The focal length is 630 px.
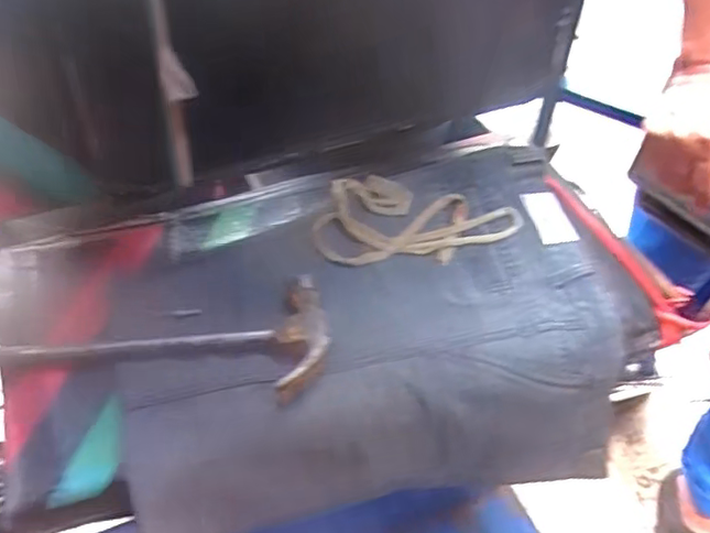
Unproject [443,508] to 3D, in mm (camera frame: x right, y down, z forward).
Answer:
(112, 319, 878)

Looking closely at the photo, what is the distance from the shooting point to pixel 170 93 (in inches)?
21.00

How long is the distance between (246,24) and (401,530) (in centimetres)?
65.1

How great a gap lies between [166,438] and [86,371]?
0.10m

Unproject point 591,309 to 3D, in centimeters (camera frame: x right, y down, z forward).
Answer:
(24.0, 4.3, 69.3)

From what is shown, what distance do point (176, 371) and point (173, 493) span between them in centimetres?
10.6

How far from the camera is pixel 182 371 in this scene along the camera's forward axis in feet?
1.91

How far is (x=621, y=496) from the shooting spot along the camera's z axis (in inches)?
49.93

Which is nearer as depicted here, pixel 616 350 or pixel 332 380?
pixel 332 380

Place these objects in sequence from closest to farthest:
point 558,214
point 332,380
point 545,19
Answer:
point 332,380 < point 545,19 < point 558,214

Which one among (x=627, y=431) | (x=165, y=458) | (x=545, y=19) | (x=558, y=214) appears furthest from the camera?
(x=627, y=431)

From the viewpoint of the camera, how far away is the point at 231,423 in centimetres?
56.5

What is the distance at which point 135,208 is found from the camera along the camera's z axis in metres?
0.70

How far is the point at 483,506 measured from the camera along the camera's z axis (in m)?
0.90

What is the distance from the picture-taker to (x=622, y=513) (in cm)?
124.8

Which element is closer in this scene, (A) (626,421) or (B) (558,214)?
(B) (558,214)

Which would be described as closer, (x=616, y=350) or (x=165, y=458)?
(x=165, y=458)

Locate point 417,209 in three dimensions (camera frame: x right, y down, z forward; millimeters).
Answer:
(70, -67, 743)

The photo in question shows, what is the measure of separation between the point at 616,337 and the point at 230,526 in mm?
426

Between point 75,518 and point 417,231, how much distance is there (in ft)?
1.49

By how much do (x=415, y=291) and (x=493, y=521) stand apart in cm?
38.7

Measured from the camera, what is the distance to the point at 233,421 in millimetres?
567

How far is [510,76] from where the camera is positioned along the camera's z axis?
2.346 ft
